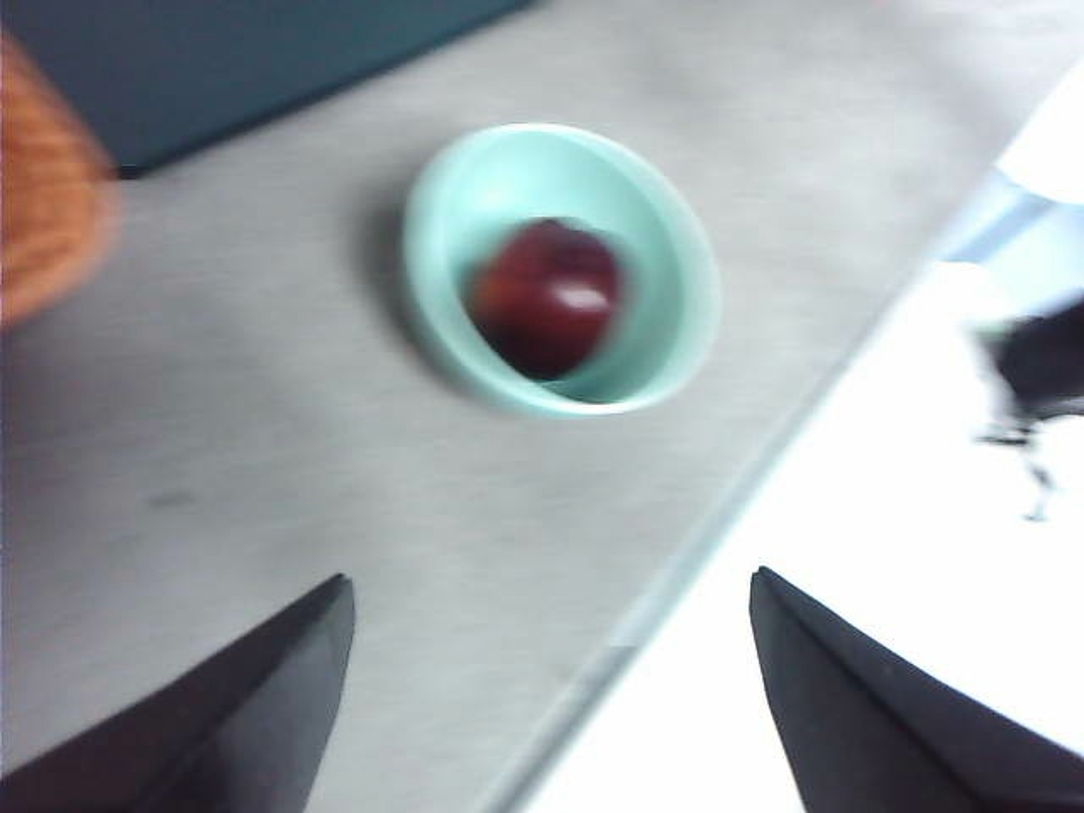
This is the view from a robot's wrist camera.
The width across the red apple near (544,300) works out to 2in.
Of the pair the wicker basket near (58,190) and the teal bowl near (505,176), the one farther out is the teal bowl.
